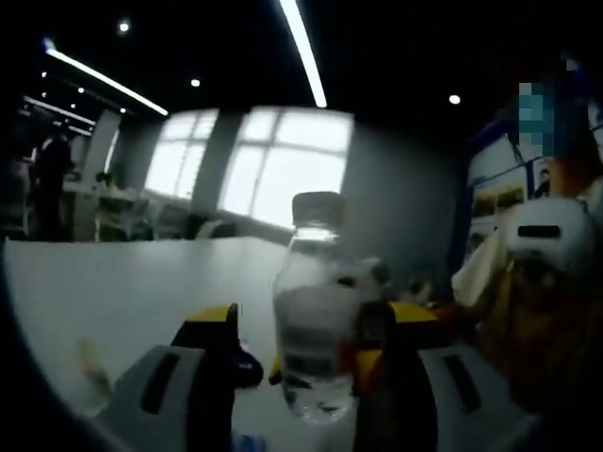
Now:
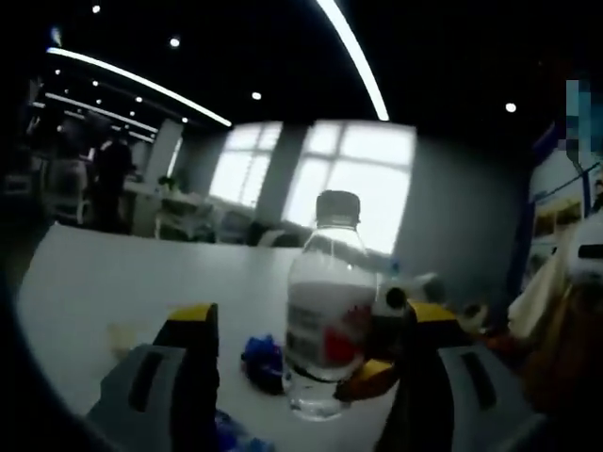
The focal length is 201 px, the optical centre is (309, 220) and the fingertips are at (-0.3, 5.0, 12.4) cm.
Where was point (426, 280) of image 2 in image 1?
[372, 264]
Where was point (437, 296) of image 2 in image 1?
[386, 276]
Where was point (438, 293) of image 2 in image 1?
[385, 276]
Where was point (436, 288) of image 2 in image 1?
[383, 272]
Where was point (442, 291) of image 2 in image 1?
[388, 274]
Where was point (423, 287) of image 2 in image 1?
[371, 272]
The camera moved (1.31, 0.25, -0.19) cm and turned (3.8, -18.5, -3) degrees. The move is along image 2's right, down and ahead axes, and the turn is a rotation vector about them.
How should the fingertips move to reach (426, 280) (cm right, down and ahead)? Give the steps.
Same point in image 1: (372, 264)
Lens distortion: too large to triangulate
Depth ~ 19.8 cm
Right of the camera ~ 13.6 cm
Down from the camera ~ 7.0 cm
From the fingertips = (right, down, depth) - fingertips = (13.6, 7.0, 19.8) - (-0.3, 5.0, 12.4) = (13.9, 2.0, 7.4) cm
Is that point where the fingertips would close? no
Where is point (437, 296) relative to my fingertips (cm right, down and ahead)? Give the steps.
Same point in image 1: (386, 276)
Lens distortion: too large to triangulate
Depth ~ 19.0 cm
Right of the camera ~ 15.2 cm
Down from the camera ~ 9.0 cm
From the fingertips = (right, down, depth) - fingertips = (15.2, 9.0, 19.0) - (-0.3, 5.0, 12.4) = (15.5, 4.0, 6.6) cm
Is that point where the fingertips would close? no
